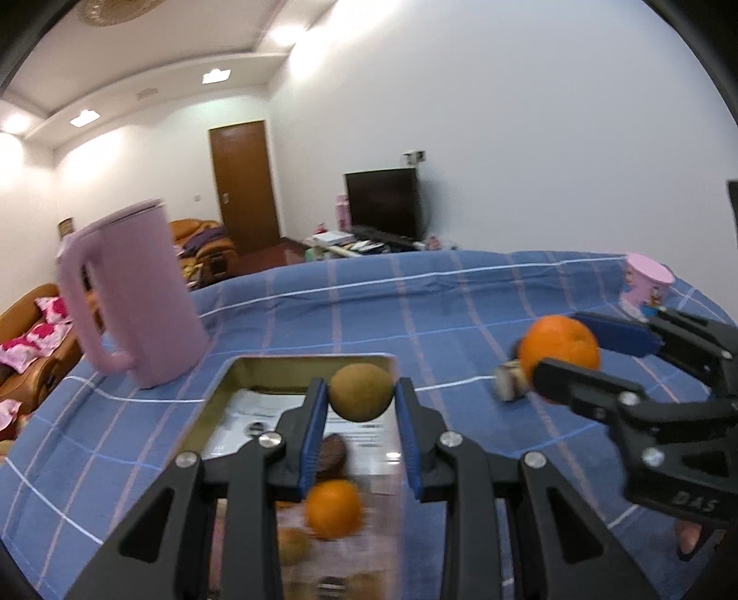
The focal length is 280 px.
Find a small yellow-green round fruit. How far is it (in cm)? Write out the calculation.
Location: (362, 390)
Endpoints: (329, 393), (393, 393)
Size in pixels = 393 − 329 = 64 px
Real size ≈ 2.7 cm
Depth = focal length × real size / size in pixels = 280 × 2.7 / 64 = 11.8 cm
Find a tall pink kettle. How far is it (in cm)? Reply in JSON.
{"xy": [127, 250], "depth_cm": 21.9}
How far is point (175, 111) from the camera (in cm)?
257.1
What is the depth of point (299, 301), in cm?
37.7
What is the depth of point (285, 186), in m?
3.670
